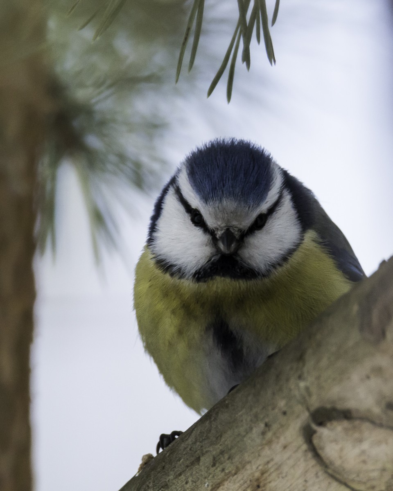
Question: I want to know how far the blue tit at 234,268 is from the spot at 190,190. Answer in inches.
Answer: 0.9 in.

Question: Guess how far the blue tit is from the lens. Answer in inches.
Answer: 8.2 in.

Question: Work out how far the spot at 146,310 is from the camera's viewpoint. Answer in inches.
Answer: 8.6 in.

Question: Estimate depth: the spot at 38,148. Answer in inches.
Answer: 10.3 in.

